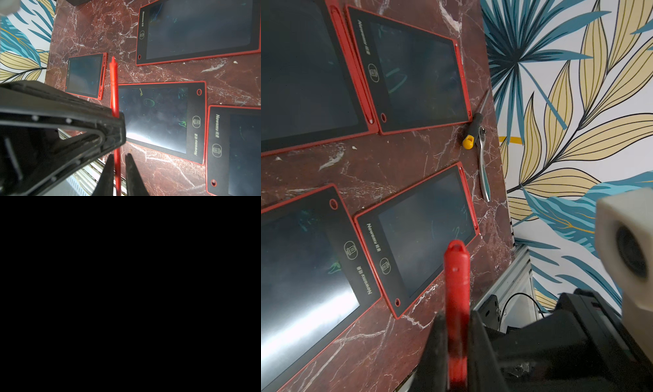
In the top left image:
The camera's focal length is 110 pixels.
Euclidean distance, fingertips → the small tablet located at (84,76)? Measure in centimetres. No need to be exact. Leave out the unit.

36

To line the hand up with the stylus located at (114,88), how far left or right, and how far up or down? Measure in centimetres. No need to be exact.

left by 0 / up by 6

